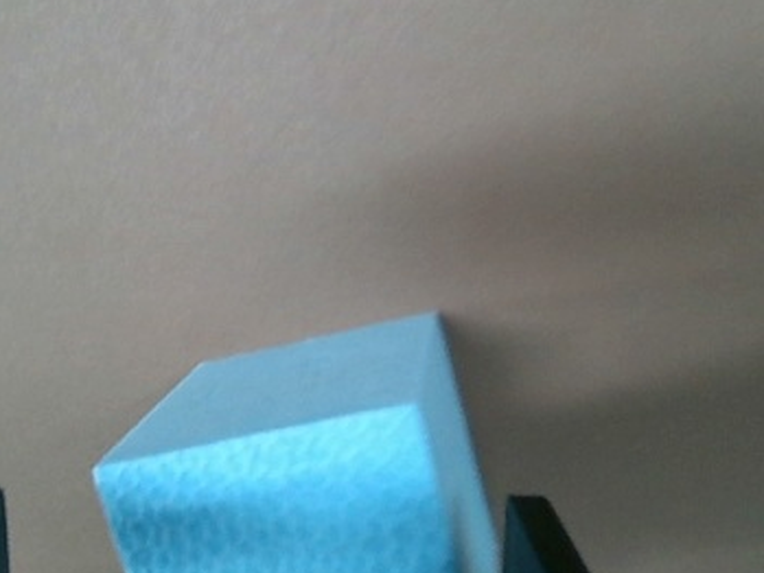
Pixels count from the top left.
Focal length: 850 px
1. Q: how far are the fingertips from the blue block located at <303, 541>?
1.2 inches.
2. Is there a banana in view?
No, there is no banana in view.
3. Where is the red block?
The block is blue, not red; it's at the bottom.
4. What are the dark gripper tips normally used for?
Grasping and holding objects
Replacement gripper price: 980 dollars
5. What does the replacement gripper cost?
The replacement gripper costs 980 dollars.
